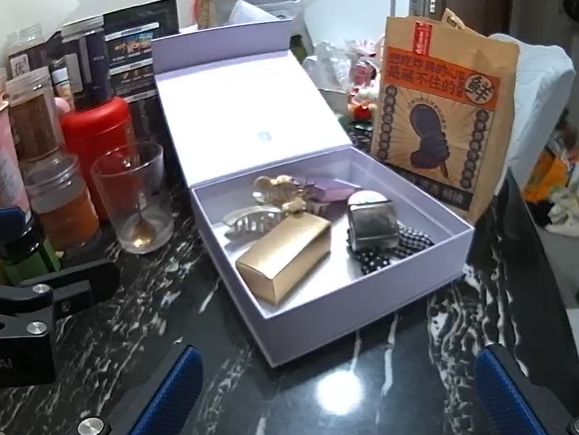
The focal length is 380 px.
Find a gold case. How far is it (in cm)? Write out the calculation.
Location: (286, 260)
Opposite edges: (267, 233), (308, 274)
Size in the image = √((308 - 267)² + (274 - 233)²) = 58 px
True size ≈ 5.6 cm
Depth = focal length × true size / size in the image = 380 × 5.6 / 58 = 36.7 cm
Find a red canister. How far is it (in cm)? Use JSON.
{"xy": [97, 139], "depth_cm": 38.5}
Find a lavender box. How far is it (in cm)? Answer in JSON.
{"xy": [286, 337], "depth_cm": 28.3}
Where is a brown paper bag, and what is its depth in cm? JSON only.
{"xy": [440, 115], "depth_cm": 40.5}
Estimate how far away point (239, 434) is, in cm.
24.5
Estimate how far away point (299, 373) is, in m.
0.292
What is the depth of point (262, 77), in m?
0.514
